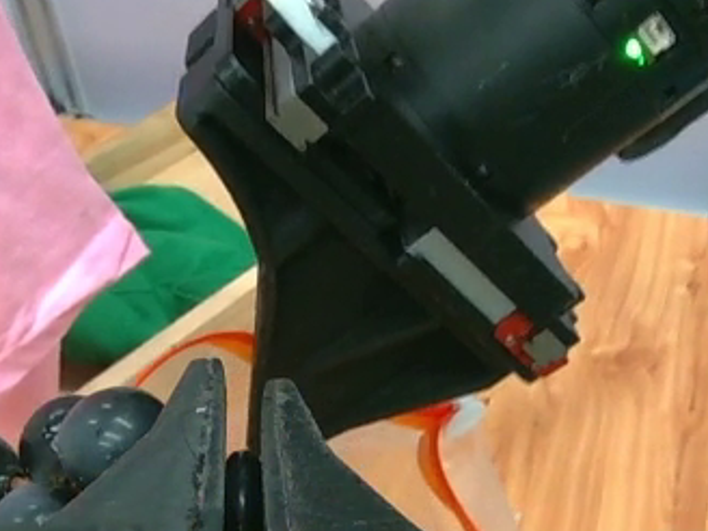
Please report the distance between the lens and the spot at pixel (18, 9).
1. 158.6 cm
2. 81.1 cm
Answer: 2. 81.1 cm
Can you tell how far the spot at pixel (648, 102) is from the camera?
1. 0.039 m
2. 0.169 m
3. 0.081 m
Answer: 2. 0.169 m
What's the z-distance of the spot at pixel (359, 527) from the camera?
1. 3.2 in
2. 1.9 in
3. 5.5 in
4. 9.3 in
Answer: 1. 3.2 in
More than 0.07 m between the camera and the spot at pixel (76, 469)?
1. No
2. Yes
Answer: 2. Yes
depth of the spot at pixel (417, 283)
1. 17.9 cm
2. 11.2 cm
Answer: 1. 17.9 cm
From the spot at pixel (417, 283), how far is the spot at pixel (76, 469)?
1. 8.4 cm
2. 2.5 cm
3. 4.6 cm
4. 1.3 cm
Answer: 1. 8.4 cm
